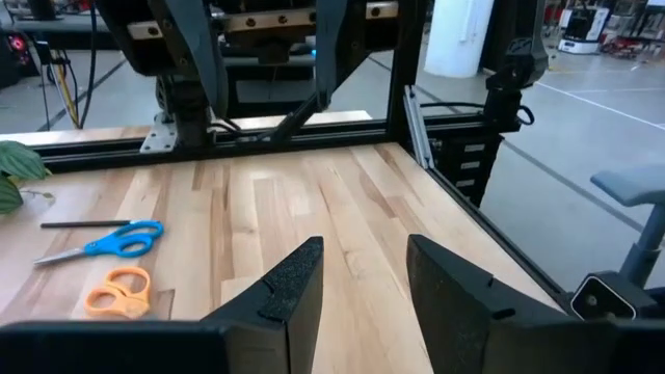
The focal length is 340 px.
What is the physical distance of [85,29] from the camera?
843 mm

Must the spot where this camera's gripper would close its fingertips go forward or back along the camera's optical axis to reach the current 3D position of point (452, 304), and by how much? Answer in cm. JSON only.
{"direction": "back", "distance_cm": 3.6}

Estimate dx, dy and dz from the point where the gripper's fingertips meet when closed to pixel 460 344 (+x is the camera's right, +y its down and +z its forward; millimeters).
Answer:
(16, 14, -39)

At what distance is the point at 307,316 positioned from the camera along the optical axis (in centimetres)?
7.5

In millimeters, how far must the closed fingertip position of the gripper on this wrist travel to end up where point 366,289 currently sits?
242

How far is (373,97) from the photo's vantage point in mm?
2985

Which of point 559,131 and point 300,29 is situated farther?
point 559,131

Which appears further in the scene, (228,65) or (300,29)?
(228,65)

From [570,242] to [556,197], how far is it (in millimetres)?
426

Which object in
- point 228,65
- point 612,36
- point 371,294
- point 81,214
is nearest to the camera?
point 371,294

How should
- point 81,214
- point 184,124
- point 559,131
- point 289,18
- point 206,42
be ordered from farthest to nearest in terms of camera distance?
point 559,131
point 184,124
point 81,214
point 289,18
point 206,42

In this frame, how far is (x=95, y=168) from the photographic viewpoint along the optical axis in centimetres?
51.8

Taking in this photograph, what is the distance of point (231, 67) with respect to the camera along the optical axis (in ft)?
3.076

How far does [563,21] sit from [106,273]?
6.319 m

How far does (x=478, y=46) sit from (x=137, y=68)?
421.0 cm

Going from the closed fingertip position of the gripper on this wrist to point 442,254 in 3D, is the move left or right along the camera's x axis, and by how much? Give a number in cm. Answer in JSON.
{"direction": "right", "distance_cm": 1.8}

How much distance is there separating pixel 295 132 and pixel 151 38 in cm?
37.4

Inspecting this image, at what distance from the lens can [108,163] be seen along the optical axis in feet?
1.709

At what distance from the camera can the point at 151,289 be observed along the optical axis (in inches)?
12.94

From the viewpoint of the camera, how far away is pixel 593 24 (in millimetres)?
4815

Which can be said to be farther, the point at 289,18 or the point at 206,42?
the point at 289,18

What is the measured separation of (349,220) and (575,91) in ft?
15.027

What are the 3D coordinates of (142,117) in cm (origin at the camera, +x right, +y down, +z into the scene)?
(-159.1, -59.7, 275.7)

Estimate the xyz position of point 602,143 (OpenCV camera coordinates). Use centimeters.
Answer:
(214.8, -37.3, 268.0)

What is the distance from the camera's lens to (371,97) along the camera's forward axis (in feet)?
9.784

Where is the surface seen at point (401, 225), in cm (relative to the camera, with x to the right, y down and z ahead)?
(8.3, 4.5, 42.5)

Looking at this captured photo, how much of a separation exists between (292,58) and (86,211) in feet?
2.302
